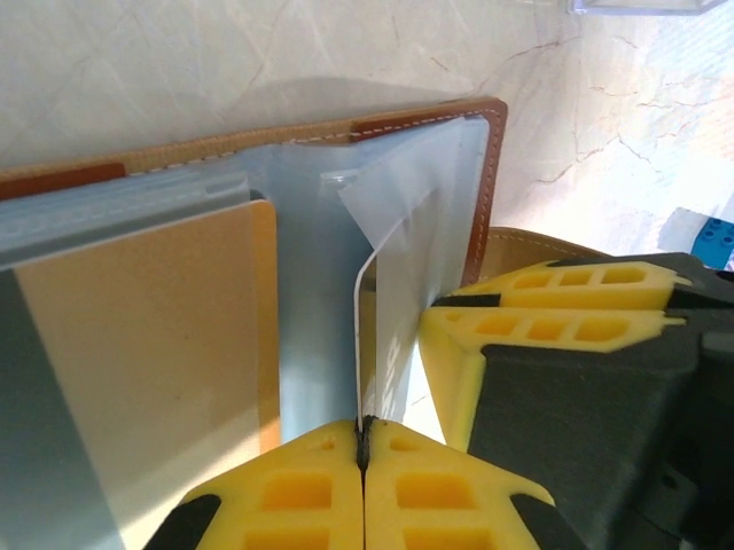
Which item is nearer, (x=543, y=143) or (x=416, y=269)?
(x=416, y=269)

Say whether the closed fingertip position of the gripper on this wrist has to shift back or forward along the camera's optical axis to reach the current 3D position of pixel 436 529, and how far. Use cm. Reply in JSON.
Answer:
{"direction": "back", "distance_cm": 3.6}

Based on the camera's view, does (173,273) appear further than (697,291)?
No

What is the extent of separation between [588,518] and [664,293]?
0.174 feet

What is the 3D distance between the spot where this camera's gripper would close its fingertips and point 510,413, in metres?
0.032

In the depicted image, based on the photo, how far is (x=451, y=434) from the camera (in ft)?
0.363

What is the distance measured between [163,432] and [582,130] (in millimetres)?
169

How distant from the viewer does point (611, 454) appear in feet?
0.283

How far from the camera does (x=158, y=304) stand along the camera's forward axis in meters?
0.069

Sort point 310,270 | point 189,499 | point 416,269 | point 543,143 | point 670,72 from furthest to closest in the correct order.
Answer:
point 670,72, point 543,143, point 416,269, point 310,270, point 189,499

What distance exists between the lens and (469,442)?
10.7 centimetres

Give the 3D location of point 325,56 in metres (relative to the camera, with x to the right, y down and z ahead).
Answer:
(-0.006, -0.040, 0.082)

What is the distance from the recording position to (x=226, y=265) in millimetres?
76

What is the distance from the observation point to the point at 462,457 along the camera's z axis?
2.86 inches

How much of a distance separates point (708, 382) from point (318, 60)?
0.090 metres

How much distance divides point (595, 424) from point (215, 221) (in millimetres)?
79

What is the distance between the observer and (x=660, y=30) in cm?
17.6

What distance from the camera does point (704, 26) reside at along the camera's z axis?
207mm

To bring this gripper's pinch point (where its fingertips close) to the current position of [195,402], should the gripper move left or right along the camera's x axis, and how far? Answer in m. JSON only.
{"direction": "left", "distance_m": 0.031}

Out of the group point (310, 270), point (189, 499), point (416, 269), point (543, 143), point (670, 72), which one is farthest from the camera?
point (670, 72)

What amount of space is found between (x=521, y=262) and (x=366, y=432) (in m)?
0.093

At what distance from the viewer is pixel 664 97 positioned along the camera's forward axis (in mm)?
213

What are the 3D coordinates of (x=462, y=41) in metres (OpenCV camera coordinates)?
(0.024, -0.055, 0.105)

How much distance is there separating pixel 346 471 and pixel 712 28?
27.1 centimetres

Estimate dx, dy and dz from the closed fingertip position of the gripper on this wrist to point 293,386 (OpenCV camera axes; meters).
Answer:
(-0.016, -0.010, 0.010)

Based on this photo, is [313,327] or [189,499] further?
[313,327]

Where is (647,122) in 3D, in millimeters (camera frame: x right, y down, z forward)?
(137, -74, 212)
